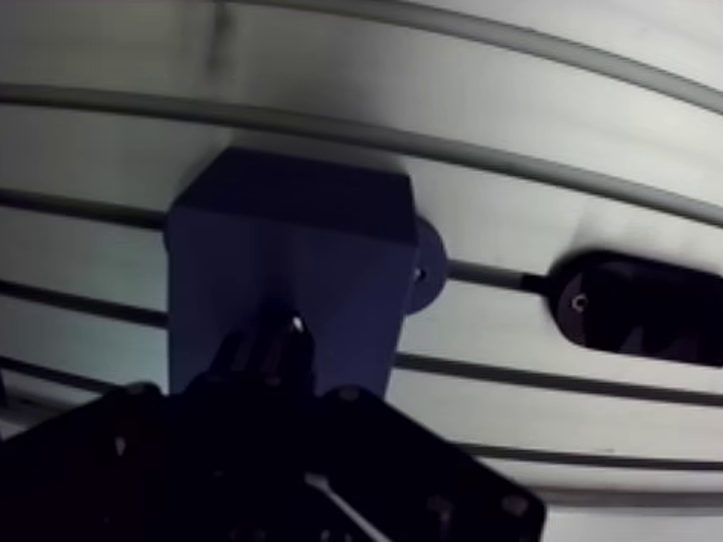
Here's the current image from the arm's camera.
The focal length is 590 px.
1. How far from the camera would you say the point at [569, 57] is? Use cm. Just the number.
21.2
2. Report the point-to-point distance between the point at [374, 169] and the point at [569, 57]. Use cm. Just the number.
9.1
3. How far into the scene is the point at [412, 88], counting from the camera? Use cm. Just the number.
21.6
